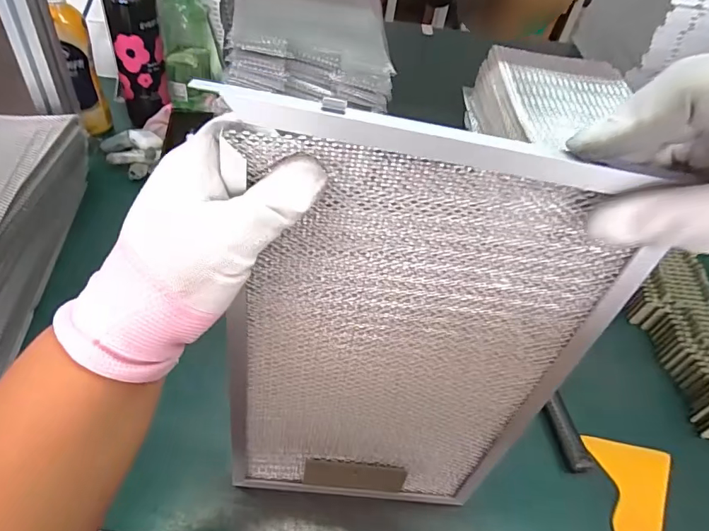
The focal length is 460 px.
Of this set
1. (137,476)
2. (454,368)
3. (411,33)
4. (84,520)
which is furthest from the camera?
(411,33)

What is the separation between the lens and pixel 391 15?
248.8 centimetres

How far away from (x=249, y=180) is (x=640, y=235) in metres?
0.164

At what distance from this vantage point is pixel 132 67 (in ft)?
2.205

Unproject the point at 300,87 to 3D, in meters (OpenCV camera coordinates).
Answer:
(-0.073, -0.230, 0.593)

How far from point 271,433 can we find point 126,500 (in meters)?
0.140

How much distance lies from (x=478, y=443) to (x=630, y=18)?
1111 mm

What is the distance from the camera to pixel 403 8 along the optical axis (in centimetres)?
239.4

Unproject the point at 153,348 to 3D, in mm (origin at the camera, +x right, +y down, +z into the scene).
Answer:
(-92, 38, 203)

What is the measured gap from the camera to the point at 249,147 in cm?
19.9

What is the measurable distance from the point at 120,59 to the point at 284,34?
0.263 m

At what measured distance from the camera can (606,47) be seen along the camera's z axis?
115.7cm

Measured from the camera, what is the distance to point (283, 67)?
57.1 cm

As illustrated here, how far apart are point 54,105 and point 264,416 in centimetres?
53.5

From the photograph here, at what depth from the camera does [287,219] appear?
0.201 meters

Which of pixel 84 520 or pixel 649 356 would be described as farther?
pixel 649 356

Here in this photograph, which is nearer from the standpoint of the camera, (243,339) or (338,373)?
(243,339)

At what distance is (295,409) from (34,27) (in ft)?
1.811

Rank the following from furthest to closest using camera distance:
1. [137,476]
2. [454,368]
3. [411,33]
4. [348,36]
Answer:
[411,33] → [348,36] → [137,476] → [454,368]

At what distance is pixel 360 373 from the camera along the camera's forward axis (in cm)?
32.8

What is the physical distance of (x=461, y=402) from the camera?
336 mm

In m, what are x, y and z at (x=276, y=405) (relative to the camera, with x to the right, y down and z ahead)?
(-0.058, 0.102, 0.333)

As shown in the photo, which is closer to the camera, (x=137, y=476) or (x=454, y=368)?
(x=454, y=368)
